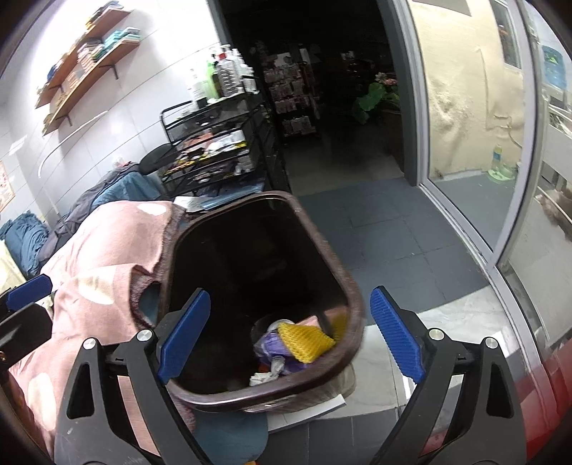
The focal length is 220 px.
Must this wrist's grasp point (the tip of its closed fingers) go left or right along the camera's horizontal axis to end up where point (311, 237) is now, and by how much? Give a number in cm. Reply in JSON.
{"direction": "right", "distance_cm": 2.3}

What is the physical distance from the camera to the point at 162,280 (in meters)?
0.248

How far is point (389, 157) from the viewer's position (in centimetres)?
182.0

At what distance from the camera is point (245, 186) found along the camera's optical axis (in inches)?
30.21

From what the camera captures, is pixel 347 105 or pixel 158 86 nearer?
pixel 158 86

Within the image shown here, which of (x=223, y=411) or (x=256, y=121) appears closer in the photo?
(x=223, y=411)

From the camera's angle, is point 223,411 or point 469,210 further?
point 469,210

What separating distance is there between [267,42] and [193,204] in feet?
10.190

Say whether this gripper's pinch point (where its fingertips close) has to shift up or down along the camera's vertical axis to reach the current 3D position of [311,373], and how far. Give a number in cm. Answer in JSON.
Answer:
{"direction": "down", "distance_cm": 6.3}

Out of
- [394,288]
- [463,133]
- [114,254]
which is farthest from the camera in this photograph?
[463,133]

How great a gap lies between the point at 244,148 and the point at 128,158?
121.1cm

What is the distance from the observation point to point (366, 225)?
119.1 cm

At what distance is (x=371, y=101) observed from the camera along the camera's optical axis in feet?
4.970

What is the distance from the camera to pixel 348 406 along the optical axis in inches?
20.37

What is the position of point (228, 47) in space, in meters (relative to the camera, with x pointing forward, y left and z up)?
(0.616, 0.244, 0.725)

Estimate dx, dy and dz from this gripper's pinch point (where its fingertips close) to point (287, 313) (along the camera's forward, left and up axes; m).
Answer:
(0.373, 0.008, -0.161)

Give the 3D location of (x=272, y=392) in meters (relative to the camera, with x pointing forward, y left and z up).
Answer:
(0.124, 0.012, -0.113)

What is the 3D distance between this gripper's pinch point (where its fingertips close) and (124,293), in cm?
17.3

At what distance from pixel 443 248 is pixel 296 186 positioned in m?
1.246

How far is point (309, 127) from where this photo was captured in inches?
113.93

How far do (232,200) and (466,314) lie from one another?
995mm

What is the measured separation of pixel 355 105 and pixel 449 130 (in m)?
0.924

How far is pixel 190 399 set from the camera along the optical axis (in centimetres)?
12.2

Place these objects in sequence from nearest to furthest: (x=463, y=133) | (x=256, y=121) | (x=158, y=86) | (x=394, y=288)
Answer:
(x=256, y=121) → (x=394, y=288) → (x=158, y=86) → (x=463, y=133)

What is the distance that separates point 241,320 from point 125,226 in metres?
0.315

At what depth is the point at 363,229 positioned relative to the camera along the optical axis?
117.6 cm

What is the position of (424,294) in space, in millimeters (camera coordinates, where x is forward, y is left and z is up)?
(762, -553, -263)
